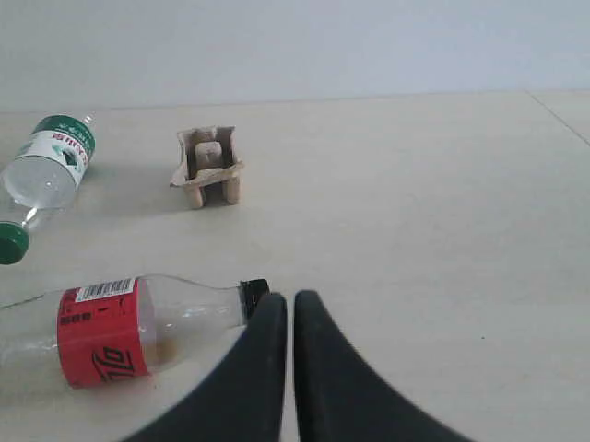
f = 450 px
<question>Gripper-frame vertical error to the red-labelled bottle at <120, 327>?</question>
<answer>Move 4 inches down.</answer>
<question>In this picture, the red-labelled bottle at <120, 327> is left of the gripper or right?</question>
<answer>The answer is left.</answer>
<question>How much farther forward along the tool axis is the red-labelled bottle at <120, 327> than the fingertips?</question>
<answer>That'd be 5 inches.</answer>
